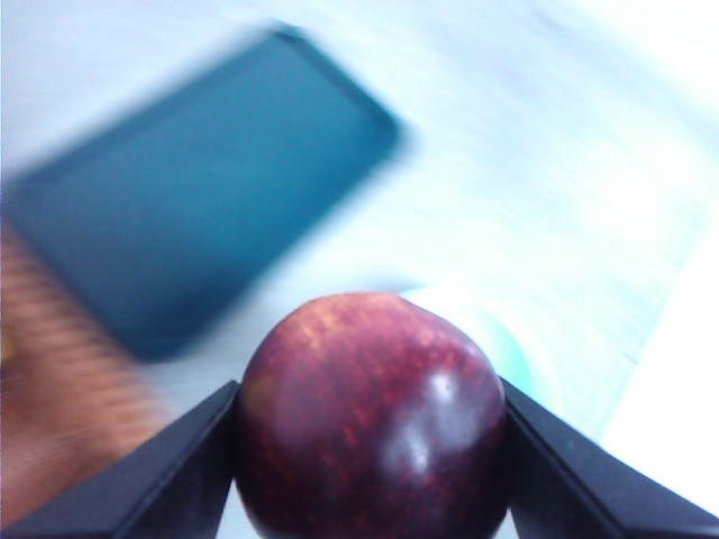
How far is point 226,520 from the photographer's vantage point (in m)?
0.294

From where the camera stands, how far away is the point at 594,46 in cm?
53.5

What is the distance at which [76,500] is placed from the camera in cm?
7.5

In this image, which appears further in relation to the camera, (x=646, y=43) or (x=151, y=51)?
(x=646, y=43)

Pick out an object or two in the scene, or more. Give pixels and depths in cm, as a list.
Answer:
- plum (371, 421): 8.8 cm

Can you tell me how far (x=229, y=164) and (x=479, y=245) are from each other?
20.1 centimetres

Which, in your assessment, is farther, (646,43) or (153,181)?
(646,43)

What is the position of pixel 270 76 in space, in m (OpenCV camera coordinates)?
(-0.079, -0.156, 0.413)

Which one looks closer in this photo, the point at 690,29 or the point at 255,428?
the point at 255,428

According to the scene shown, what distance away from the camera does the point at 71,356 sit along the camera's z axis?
258mm

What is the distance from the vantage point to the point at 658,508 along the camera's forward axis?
0.071 metres

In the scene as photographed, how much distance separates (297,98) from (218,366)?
0.727 ft

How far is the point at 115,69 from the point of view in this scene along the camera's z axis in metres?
0.383

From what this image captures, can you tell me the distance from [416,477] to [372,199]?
12.72 inches

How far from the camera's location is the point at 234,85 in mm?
401

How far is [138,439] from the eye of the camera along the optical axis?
25.8 cm

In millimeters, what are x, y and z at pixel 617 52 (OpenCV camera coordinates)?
(263, -231, 541)

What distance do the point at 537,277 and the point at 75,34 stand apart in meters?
0.402
